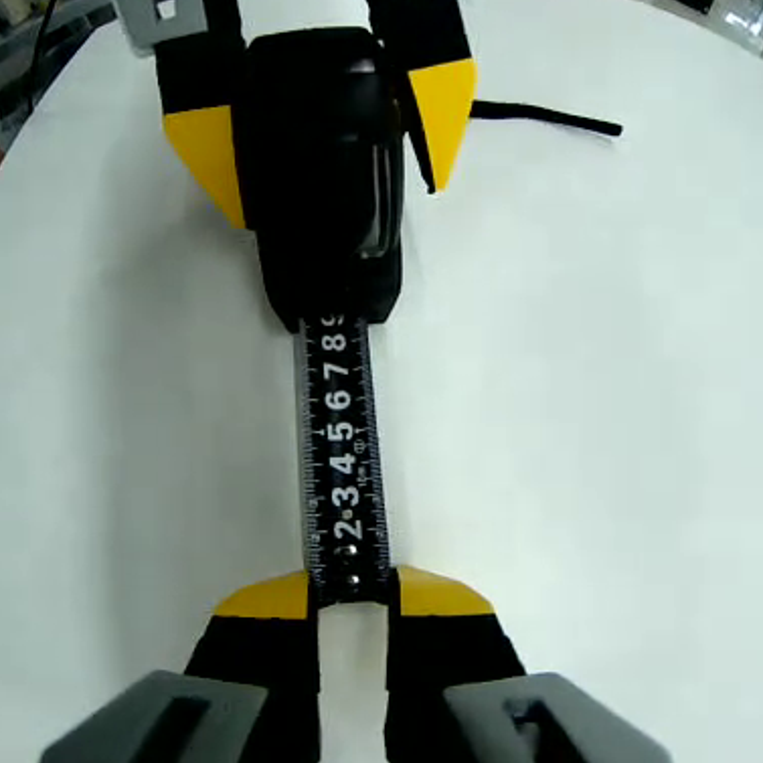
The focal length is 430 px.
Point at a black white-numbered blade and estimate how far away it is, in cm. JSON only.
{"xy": [341, 474], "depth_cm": 12.1}
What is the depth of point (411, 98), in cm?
10.6
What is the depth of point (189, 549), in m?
0.130
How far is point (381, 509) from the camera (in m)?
0.118
